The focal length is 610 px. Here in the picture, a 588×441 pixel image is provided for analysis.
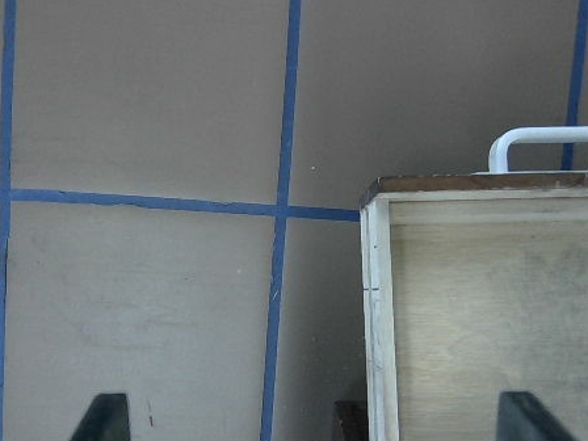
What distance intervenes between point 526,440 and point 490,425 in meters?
0.313

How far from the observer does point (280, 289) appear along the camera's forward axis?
52.9 centimetres

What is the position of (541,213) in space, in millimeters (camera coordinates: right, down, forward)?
(168, -5, 424)

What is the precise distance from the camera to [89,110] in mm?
520

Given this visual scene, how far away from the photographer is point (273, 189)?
52.7 centimetres

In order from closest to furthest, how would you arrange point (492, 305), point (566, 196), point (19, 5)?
point (566, 196) < point (492, 305) < point (19, 5)

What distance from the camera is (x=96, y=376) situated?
0.526 metres

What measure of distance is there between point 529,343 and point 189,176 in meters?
0.296

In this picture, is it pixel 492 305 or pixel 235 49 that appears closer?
pixel 492 305

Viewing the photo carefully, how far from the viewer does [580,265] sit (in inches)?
16.91

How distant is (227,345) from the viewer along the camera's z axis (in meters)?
0.529

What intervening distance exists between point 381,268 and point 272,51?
0.233m

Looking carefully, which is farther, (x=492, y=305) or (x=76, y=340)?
(x=76, y=340)

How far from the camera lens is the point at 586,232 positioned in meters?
0.433

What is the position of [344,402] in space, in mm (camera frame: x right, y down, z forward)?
(44, 159, 531)

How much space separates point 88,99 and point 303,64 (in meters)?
0.185

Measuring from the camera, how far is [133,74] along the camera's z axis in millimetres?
520

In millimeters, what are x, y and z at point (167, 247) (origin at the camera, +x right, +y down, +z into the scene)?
(-109, 23, 525)

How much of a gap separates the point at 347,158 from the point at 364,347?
16.4 centimetres

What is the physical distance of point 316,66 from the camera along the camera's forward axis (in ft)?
1.724

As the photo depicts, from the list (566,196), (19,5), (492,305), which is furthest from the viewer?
(19,5)

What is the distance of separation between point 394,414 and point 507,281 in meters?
0.121

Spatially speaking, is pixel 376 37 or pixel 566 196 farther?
pixel 376 37
